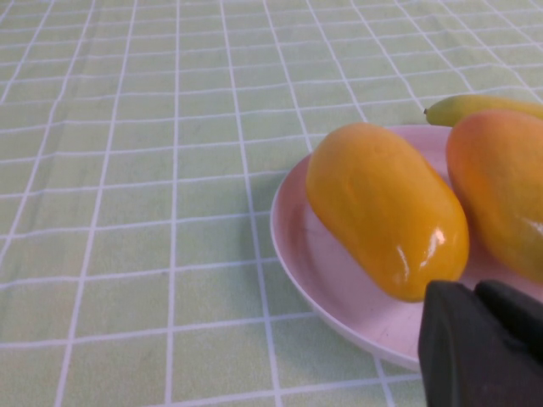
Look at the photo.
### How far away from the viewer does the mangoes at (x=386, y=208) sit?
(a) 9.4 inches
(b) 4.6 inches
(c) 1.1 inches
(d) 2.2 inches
a

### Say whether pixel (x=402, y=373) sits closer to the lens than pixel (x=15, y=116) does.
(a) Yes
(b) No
a

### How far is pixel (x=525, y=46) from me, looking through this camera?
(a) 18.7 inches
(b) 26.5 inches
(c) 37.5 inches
a

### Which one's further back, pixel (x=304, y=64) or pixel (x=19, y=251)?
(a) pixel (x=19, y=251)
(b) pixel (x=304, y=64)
b

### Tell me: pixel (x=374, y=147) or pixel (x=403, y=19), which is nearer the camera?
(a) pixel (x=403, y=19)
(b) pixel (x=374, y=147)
b

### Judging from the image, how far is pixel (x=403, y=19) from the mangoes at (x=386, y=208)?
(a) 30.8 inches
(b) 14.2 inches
b

